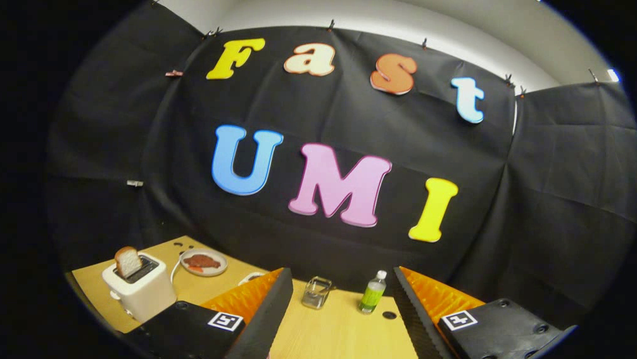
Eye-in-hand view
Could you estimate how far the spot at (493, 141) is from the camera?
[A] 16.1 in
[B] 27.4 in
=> [B]
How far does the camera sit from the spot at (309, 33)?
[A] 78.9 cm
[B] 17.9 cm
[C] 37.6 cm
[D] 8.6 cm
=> [A]
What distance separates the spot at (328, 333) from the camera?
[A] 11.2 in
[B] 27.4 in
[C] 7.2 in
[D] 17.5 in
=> [D]
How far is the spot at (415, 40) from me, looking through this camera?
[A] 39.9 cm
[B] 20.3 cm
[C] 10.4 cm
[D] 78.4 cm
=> [D]
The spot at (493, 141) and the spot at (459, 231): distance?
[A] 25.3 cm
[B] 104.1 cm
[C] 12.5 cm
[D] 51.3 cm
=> [D]
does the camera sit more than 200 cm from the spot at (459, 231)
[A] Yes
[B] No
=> [B]
